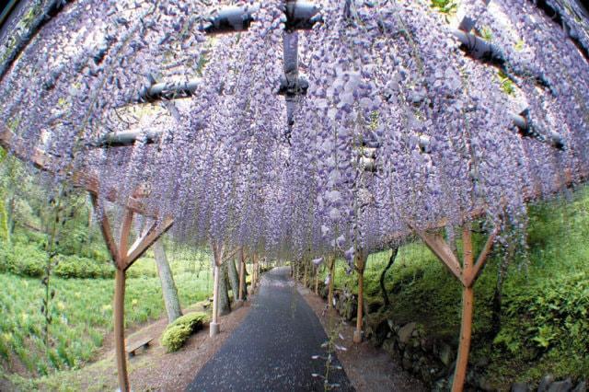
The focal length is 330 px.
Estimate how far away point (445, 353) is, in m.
4.238
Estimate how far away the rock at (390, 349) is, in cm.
570.3
